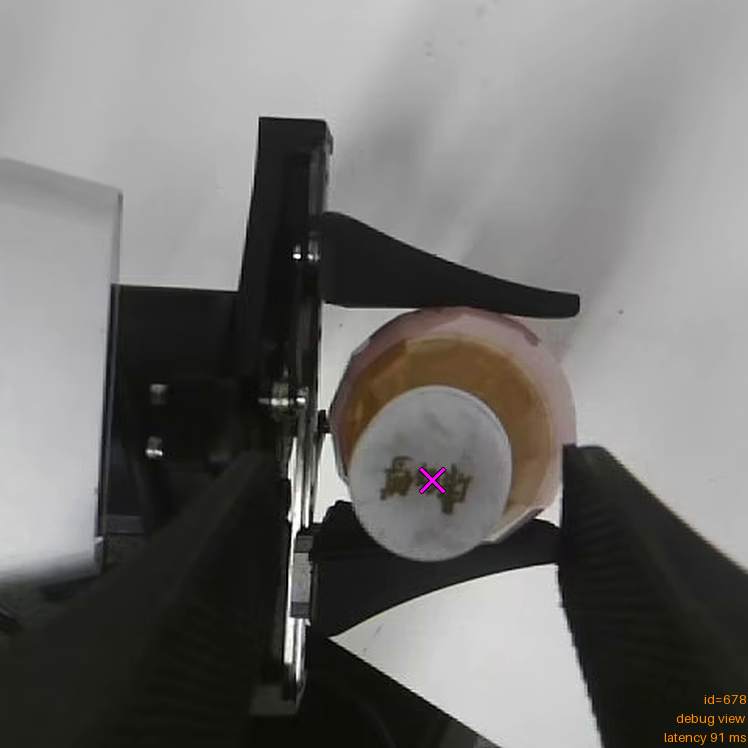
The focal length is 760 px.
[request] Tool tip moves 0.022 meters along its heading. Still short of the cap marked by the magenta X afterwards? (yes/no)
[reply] no
